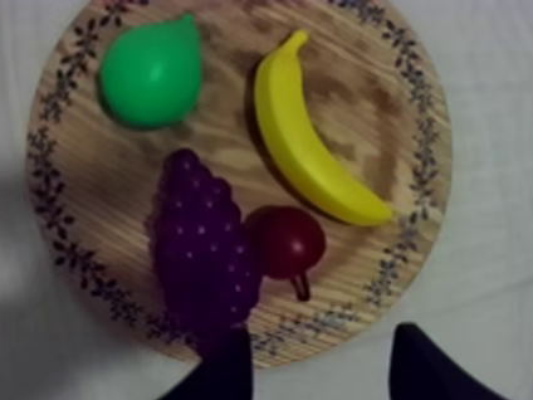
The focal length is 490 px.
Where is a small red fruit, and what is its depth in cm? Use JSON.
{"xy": [285, 242], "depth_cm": 31.6}
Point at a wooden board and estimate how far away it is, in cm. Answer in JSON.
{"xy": [224, 142], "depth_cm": 34.4}
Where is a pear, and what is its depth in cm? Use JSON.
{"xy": [151, 77], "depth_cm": 27.2}
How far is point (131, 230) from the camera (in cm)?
32.7
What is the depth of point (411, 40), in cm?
36.8
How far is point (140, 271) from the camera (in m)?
0.33
